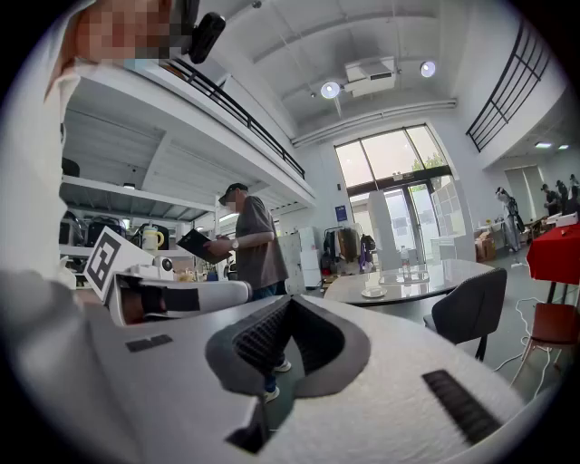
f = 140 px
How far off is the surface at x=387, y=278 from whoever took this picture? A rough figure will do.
Roughly 36 inches.
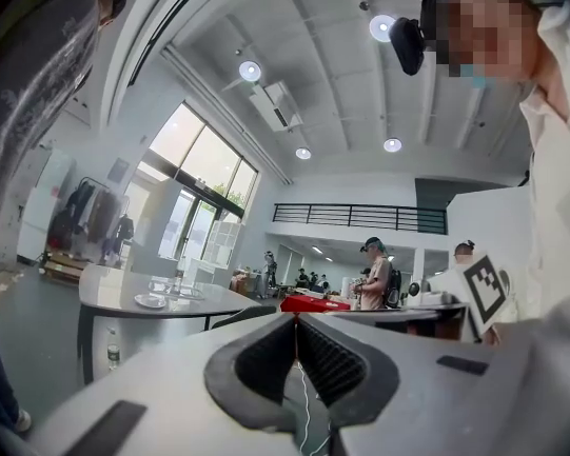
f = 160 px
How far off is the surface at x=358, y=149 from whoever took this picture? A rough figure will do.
Roughly 215 inches.
